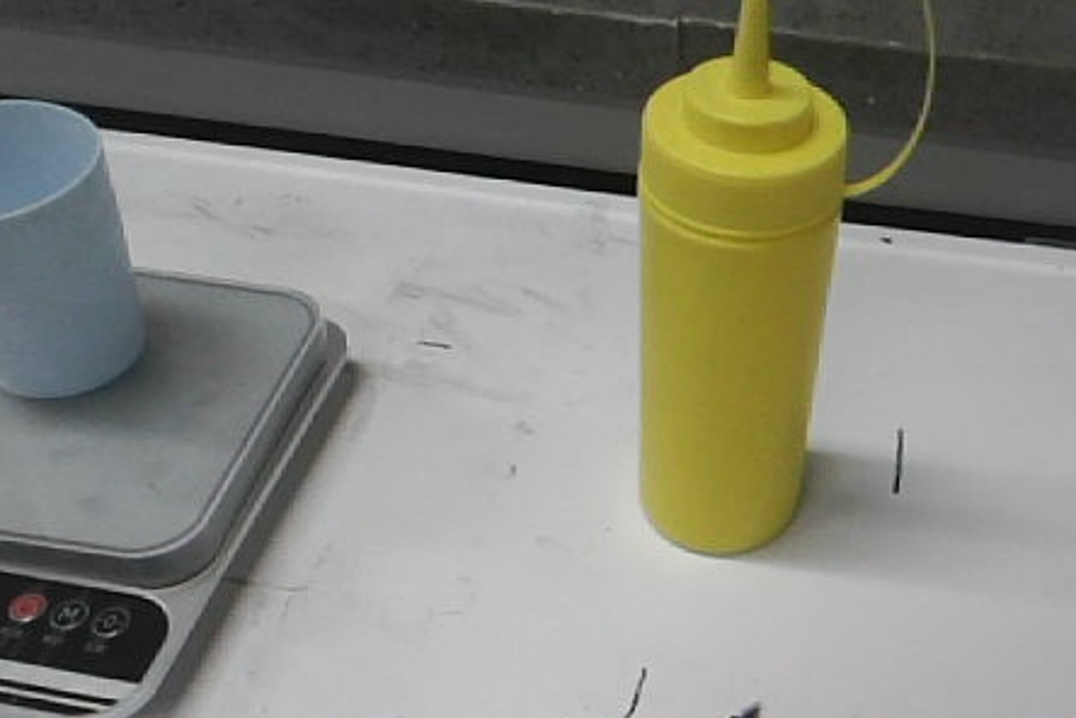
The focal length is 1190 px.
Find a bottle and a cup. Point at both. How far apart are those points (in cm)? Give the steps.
Bottle: at (737, 304), depth ≈ 36.4 cm
Cup: at (35, 243), depth ≈ 38.6 cm
Difference across the image ≈ 22.6 cm
Depth difference = 38.6 - 36.4 = 2.2 cm
Total distance = √(difference across the image² + depth difference²) = √(22.6² + 2.2²) = 22.7 cm
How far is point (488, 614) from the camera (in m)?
0.432
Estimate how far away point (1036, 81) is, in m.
0.530
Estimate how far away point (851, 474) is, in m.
0.489
